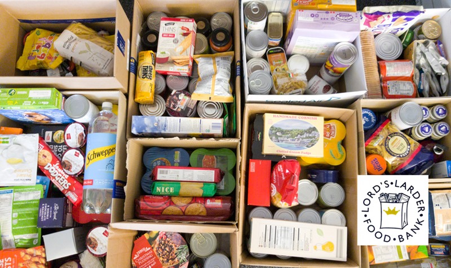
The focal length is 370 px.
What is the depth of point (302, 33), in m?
0.97
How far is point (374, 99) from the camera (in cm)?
98.8
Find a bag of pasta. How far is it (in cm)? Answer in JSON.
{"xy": [397, 149], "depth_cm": 97.0}
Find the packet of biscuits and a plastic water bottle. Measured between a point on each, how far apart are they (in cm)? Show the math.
Packet of biscuits: at (58, 173), depth ≈ 100.8 cm
Plastic water bottle: at (100, 162), depth ≈ 96.2 cm
Difference in the image plane ≈ 13.1 cm
Depth difference = 100.8 - 96.2 = 4.6 cm
Straight-line distance = √(difference in the image plane² + depth difference²) = √(13.1² + 4.6²) = 13.9 cm
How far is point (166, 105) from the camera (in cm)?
102.6
